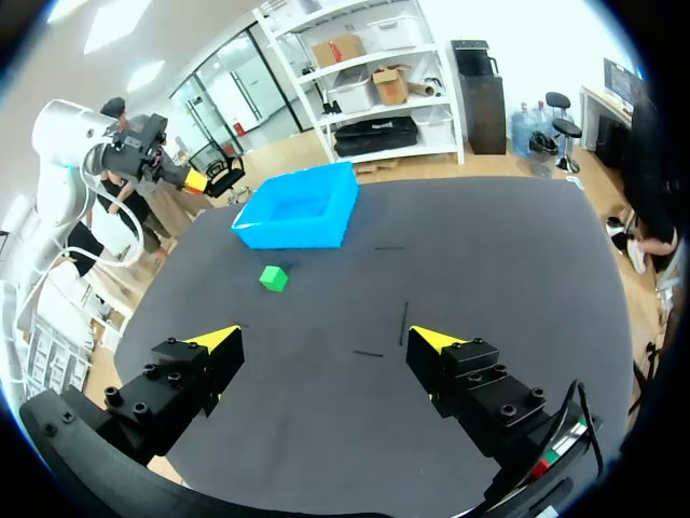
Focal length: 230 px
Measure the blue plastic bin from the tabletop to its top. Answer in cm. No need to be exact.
7
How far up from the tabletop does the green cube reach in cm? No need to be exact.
3
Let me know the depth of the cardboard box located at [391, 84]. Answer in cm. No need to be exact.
118
